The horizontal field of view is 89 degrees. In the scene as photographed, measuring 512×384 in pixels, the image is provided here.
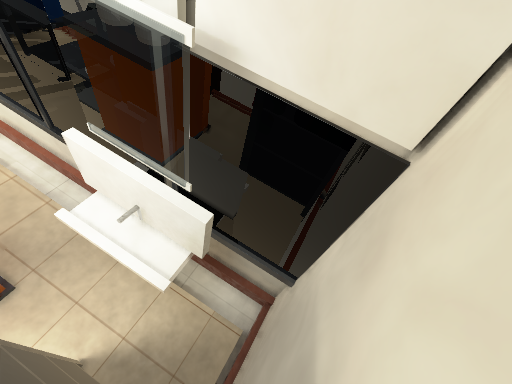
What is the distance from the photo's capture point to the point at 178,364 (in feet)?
6.735

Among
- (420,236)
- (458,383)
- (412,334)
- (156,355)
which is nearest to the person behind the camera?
(458,383)

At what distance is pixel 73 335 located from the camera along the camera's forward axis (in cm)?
202.7

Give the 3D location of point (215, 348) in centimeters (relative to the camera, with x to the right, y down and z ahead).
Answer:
(-33.7, 130.1, 216.8)

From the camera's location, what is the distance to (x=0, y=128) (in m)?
3.015

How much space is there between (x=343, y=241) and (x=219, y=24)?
3.366 ft

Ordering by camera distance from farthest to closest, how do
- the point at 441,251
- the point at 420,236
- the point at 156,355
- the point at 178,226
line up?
the point at 156,355 → the point at 178,226 → the point at 420,236 → the point at 441,251

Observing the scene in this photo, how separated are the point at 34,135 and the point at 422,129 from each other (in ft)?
11.916

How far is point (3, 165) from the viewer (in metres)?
2.894

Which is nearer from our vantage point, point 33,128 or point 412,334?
point 412,334

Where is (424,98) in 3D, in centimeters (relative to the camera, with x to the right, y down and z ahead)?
(49.5, -27.5, 76.6)

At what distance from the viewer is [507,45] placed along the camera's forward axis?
0.615m

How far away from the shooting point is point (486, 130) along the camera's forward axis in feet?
1.859

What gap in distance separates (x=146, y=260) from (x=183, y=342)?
860mm

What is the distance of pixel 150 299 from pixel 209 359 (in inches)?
27.93

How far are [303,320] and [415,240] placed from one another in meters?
0.699

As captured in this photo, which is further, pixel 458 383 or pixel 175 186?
pixel 175 186

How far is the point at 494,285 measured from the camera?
33.9 centimetres

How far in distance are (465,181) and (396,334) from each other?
336mm

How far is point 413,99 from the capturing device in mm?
782

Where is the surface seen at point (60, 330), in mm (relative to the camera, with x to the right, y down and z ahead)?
(-1521, 1078, 2029)

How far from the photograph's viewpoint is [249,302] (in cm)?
255.9

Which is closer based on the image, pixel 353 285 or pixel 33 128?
pixel 353 285
